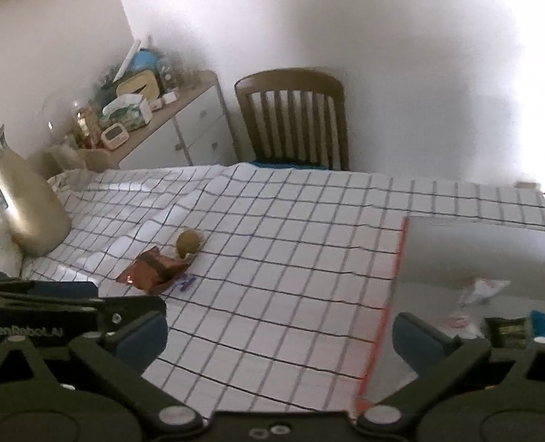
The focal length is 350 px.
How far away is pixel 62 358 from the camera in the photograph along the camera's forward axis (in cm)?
7.3

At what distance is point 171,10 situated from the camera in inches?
45.14

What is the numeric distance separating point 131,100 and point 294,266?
0.84 m

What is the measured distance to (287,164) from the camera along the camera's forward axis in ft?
4.38

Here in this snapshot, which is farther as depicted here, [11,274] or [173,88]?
[173,88]

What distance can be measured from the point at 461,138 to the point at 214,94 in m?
0.94

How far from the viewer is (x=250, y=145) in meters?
1.44

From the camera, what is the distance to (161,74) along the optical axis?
3.971 feet

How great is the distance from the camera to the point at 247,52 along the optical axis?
118.8 cm

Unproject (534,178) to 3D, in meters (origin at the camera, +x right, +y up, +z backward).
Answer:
(1.001, 0.175, -1.052)

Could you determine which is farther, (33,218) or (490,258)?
(33,218)

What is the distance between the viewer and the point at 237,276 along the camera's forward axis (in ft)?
1.62

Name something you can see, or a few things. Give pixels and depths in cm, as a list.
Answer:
- wooden chair [293, 121]: 127.6 cm
- red-brown snack bag [152, 273]: 47.3 cm
- cluttered sideboard [147, 116]: 104.9 cm
- round brown snack [188, 241]: 54.1 cm
- gold jug [24, 202]: 60.3 cm

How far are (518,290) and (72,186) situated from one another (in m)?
1.01

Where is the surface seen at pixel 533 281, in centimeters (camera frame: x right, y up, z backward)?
(30.8, -6.8, -32.3)

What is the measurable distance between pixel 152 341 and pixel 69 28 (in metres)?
1.36

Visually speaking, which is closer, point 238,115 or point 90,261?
point 90,261

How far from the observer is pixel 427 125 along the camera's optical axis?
1.12 m
